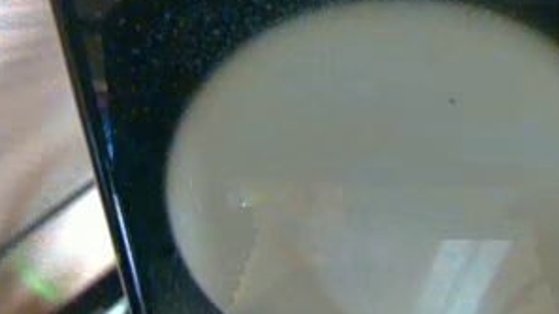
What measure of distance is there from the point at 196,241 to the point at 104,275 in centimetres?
55.0

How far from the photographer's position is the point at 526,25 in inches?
2.32

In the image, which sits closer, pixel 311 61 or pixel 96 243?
pixel 311 61

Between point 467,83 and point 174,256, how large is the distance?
4.2 centimetres

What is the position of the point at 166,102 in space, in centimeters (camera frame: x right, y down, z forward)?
(-1.2, -0.6, 7.1)

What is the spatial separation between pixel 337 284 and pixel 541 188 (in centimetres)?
2.8

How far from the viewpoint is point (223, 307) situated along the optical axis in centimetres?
8.4

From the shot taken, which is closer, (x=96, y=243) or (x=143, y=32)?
(x=143, y=32)

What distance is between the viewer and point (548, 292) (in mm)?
73

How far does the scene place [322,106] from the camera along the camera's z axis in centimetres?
6.7

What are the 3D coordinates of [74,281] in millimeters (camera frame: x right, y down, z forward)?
(-164, 102, 542)

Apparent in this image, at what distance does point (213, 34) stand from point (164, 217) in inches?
0.95

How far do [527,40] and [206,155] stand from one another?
0.038 metres

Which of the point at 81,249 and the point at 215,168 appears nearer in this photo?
the point at 215,168

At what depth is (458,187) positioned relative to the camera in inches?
2.70

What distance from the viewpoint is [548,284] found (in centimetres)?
7.2

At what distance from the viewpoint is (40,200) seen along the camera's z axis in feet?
1.244

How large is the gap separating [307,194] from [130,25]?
0.026 m

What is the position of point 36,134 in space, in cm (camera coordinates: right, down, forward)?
(-11.4, -1.1, 32.2)

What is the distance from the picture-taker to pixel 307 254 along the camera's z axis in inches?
3.02

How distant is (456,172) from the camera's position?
6.8 centimetres
